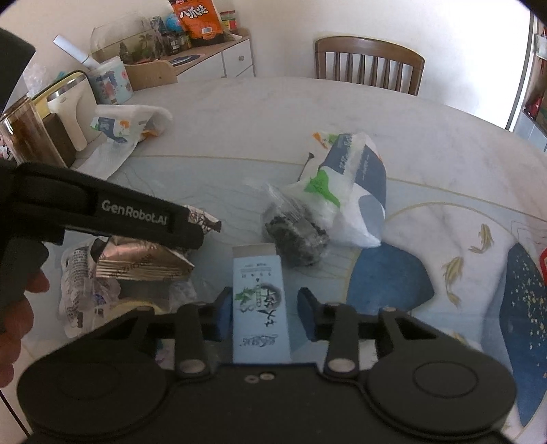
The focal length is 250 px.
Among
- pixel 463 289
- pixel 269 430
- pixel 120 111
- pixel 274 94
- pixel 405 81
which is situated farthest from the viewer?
pixel 405 81

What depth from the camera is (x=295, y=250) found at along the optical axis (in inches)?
6.72

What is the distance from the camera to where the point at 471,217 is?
205 millimetres

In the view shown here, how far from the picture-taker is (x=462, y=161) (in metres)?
0.264

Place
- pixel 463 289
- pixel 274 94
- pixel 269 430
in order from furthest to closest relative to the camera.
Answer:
pixel 274 94, pixel 463 289, pixel 269 430

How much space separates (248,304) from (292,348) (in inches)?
2.11

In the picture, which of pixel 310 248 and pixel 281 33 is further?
pixel 281 33

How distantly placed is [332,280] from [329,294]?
0.012 m

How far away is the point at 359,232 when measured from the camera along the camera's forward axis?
6.96 inches

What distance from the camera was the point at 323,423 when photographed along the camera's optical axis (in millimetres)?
39

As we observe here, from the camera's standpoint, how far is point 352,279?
180 millimetres

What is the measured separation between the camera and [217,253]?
20.6 cm

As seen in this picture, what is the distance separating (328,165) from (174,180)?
177 millimetres

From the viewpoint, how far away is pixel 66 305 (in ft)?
0.560

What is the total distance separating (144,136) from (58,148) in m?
0.169

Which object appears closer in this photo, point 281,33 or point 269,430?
point 269,430

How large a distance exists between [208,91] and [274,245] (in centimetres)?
43.3

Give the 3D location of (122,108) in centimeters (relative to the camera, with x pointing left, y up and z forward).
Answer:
(20.1, 17.3, 28.1)

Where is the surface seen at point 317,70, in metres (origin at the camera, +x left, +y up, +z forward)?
(-0.209, 0.680, 0.888)

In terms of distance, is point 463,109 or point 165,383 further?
point 463,109

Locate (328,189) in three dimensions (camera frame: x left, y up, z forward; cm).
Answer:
(-4.3, 3.1, 17.3)

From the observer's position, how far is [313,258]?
0.173m

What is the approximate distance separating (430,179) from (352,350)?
260 mm
